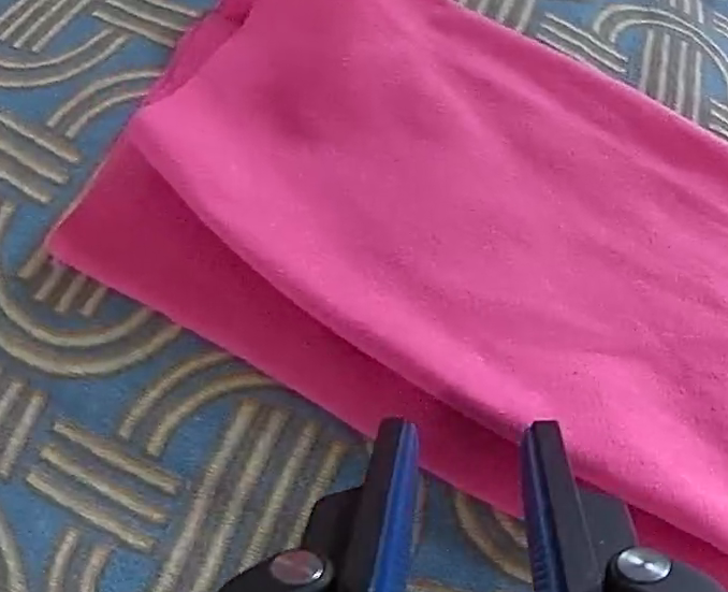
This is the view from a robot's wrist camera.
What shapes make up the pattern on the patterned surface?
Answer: Curved and straight parallel stripes
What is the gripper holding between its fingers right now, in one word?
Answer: Nothing
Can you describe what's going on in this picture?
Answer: A folded piece of plain pink fabric lies on a blue surface patterned with beige and grayish stripes. At the bottom, two dark gripper fingers with blue inner faces are open and point toward the fabric.
how far is it pixel (538,237) to the pink pants @ (606,265)
Use centimetres.
Answer: 1.9
